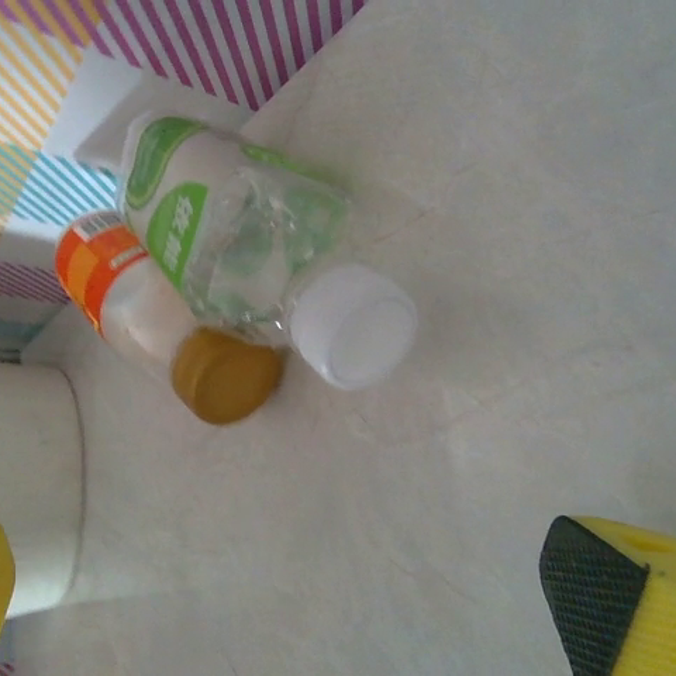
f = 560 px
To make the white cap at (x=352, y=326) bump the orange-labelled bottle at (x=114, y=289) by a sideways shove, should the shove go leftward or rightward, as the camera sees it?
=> leftward
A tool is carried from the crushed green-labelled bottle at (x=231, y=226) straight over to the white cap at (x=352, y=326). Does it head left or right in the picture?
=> right
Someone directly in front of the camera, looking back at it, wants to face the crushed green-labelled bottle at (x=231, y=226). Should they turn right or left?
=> right
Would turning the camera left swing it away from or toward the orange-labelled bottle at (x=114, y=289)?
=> toward
